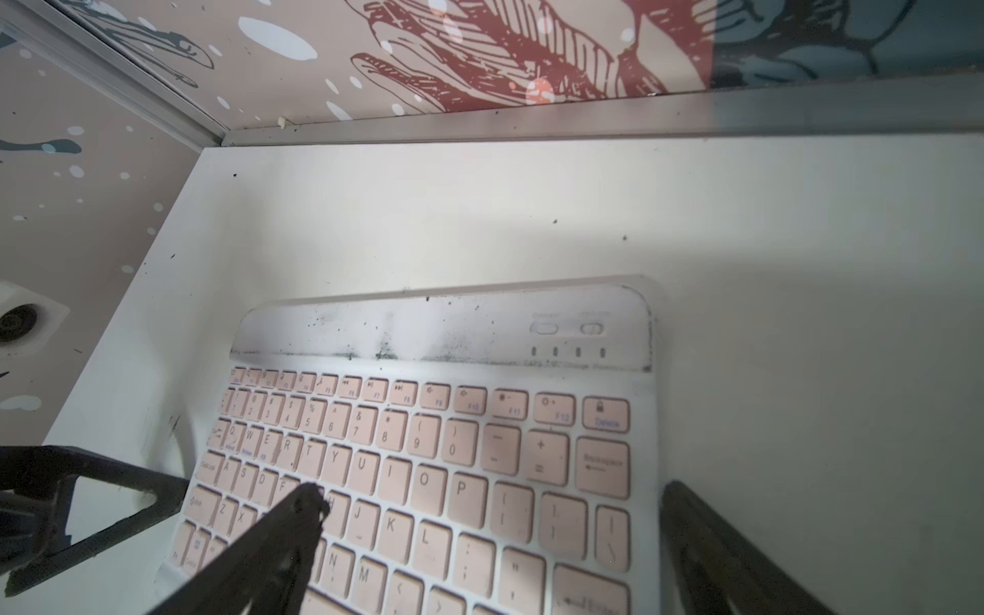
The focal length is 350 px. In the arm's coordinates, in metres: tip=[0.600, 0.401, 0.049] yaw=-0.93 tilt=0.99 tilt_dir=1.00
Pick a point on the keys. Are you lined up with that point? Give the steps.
Keys: at (396, 535)
Going straight down, the gripper lands at: (519, 497)
Error right in the image: about -0.050 m
Error up in the image: about -0.013 m
Image right, in the arm's axes = (cos(yaw), sin(yaw)) = (cos(-0.93), sin(-0.93)) = (0.598, -0.802)
Image up, in the arm's axes = (-sin(yaw), cos(yaw)) = (0.802, 0.598)
Move = error right * image right + error up * image up = -0.050 * (0.598, -0.802) + (-0.013) * (0.802, 0.598) = (-0.040, 0.032) m
Target = tip + move = (0.600, 0.401) + (-0.040, 0.032) = (0.560, 0.433) m
Distance to move = sqrt((-0.040)^2 + 0.032^2) = 0.051 m
Lined up (within 0.02 m)? 0.051 >= 0.02, so no
